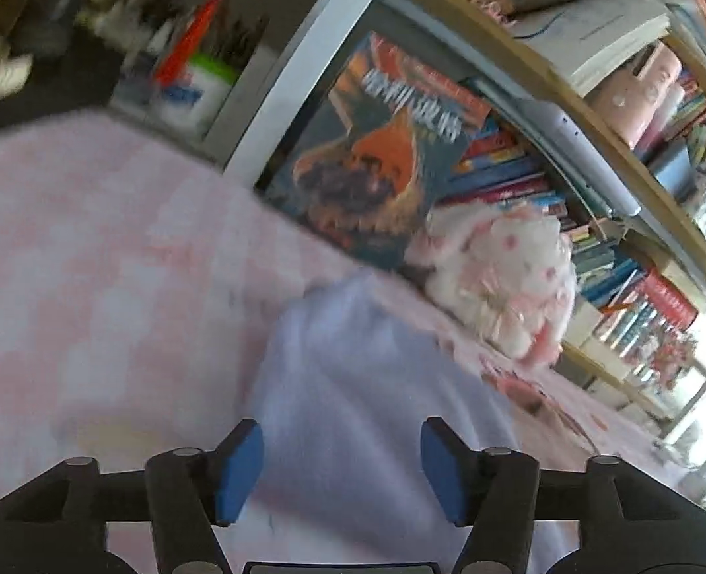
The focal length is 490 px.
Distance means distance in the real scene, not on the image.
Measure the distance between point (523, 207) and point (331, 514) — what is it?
478 mm

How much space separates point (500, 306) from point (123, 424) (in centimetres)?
47.6

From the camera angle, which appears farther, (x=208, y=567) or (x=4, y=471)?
(x=4, y=471)

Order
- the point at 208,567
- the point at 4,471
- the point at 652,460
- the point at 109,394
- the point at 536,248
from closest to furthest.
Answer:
the point at 208,567 < the point at 4,471 < the point at 109,394 < the point at 536,248 < the point at 652,460

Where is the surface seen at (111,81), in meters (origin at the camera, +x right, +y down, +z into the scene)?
(-0.277, -0.241, 0.487)

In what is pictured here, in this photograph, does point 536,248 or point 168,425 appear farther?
point 536,248

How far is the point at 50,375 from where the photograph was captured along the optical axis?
16.4cm

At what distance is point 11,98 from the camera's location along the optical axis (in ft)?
0.94

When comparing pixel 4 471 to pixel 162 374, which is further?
pixel 162 374

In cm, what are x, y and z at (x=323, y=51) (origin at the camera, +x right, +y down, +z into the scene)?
(-3.0, -25.6, 49.2)

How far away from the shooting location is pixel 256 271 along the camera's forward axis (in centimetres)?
36.9

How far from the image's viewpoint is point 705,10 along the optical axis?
474 millimetres

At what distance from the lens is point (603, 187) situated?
1.968 feet

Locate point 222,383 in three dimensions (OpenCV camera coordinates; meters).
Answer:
(-0.063, 0.046, 0.230)

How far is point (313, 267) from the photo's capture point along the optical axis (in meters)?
0.45

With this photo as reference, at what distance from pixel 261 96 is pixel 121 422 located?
0.45m

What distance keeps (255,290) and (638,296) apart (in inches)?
28.12

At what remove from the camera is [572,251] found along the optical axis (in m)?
0.73

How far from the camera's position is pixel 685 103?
62.6 centimetres

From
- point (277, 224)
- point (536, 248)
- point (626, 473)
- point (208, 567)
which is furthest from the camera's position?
point (536, 248)

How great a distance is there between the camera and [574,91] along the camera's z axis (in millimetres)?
529

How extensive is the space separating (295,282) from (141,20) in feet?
1.62

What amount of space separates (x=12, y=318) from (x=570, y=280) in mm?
581
